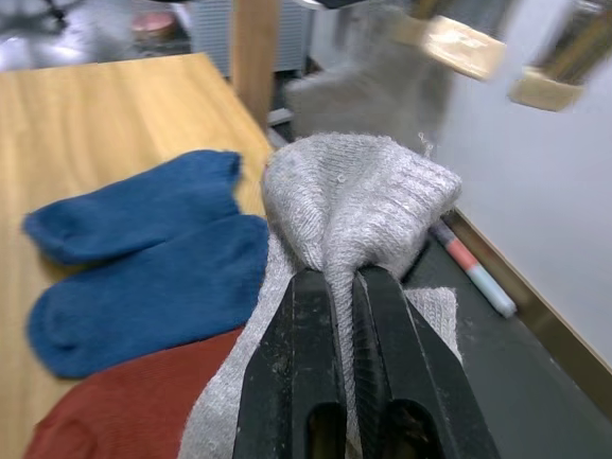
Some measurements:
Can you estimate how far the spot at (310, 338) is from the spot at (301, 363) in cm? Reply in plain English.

Looks like 0.5 centimeters.

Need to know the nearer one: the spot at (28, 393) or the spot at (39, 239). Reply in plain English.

The spot at (28, 393), I think.

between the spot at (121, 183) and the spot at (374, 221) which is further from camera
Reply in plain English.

My answer is the spot at (121, 183).

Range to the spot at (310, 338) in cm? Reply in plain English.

6.9 centimeters or so.

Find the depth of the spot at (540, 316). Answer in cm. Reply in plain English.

About 104.9 centimeters.

